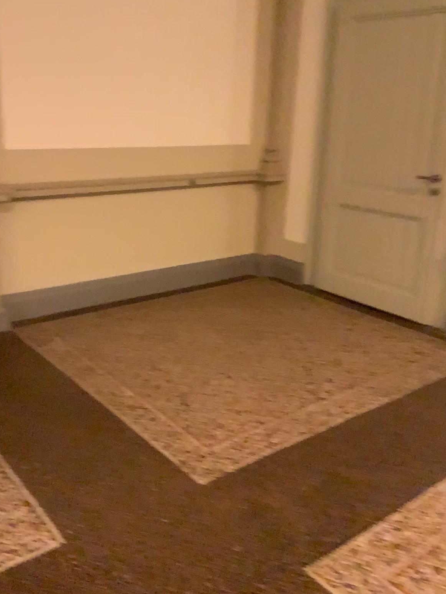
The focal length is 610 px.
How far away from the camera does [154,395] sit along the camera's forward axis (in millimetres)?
3100

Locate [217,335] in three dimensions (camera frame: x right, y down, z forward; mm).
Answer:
(-36, 243, 3915)

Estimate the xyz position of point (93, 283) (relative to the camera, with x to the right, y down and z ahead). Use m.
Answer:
(-0.94, -0.10, 4.45)

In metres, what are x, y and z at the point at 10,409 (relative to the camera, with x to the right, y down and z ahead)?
(-1.00, 0.53, 2.88)

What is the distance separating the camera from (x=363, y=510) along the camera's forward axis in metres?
2.31

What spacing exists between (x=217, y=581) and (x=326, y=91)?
3.55 meters

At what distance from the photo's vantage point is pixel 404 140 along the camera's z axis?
13.2ft

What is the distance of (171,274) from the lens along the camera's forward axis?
4.82 metres

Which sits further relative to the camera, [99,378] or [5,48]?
[5,48]

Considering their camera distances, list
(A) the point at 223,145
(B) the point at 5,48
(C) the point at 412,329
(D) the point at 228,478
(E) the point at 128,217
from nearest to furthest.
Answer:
(D) the point at 228,478 → (B) the point at 5,48 → (C) the point at 412,329 → (E) the point at 128,217 → (A) the point at 223,145

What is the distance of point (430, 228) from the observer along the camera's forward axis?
402 centimetres

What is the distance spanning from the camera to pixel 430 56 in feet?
12.4

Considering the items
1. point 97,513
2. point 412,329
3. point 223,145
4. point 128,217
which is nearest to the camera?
point 97,513

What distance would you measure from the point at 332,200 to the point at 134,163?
4.92 ft

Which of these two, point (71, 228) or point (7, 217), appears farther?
point (71, 228)

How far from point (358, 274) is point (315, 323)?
23.9 inches

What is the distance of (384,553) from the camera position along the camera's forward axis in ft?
6.88

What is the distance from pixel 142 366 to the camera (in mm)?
3423

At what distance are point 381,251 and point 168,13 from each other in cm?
227

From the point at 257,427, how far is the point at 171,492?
63 centimetres

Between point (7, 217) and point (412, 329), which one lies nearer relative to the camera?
point (7, 217)

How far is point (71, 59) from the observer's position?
3.89 m

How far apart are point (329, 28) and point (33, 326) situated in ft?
9.63
